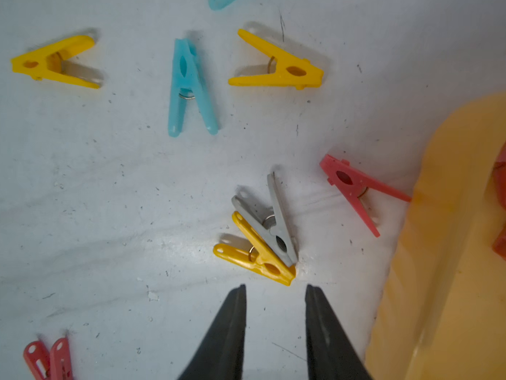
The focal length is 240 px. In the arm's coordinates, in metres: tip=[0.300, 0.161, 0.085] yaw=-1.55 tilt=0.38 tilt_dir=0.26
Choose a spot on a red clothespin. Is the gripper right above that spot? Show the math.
Red clothespin: at (49, 365)
Going straight down, the gripper lands at: (288, 235)
Offset right in the picture: about -0.195 m
Offset up in the picture: about -0.116 m
Picture right, in the arm's axes = (cos(yaw), sin(yaw)) = (cos(-1.55), sin(-1.55)) = (0.021, -1.000)
Picture up, in the arm's axes = (-sin(yaw), cos(yaw)) = (1.000, 0.021)
Move = offset right * picture right + offset up * picture up = -0.195 * (0.021, -1.000) + (-0.116) * (1.000, 0.021) = (-0.120, 0.193) m
New position = tip + move = (0.300, 0.161) + (-0.120, 0.193) = (0.180, 0.354) m
Distance to move = sqrt((-0.120)^2 + 0.193^2) = 0.227 m
Lined up (within 0.02 m)? 0.227 >= 0.02, so no
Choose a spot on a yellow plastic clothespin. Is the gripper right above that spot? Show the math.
Yellow plastic clothespin: at (295, 72)
Going straight down, the gripper lands at: (288, 235)
Offset right in the picture: about 0.004 m
Offset up in the picture: about 0.096 m
Picture right, in the arm's axes = (cos(yaw), sin(yaw)) = (cos(-1.55), sin(-1.55)) = (0.021, -1.000)
Picture up, in the arm's axes = (-sin(yaw), cos(yaw)) = (1.000, 0.021)
Move = offset right * picture right + offset up * picture up = 0.004 * (0.021, -1.000) + 0.096 * (1.000, 0.021) = (0.096, -0.002) m
New position = tip + move = (0.300, 0.161) + (0.096, -0.002) = (0.396, 0.159) m
Distance to move = sqrt(0.096^2 + (-0.002)^2) = 0.096 m
Lined up (within 0.02 m)? 0.096 >= 0.02, so no
